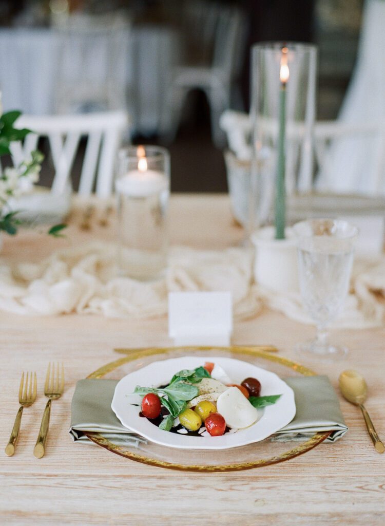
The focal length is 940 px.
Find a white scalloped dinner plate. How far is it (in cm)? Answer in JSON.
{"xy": [187, 441], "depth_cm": 115.2}
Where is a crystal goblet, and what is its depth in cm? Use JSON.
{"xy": [324, 276], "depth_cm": 139.7}
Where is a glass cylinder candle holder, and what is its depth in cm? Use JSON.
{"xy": [280, 129], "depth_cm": 157.8}
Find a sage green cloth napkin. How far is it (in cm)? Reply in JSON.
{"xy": [301, 426], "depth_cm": 118.6}
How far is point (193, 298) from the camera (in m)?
1.477
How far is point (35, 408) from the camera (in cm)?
127.9
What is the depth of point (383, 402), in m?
1.301
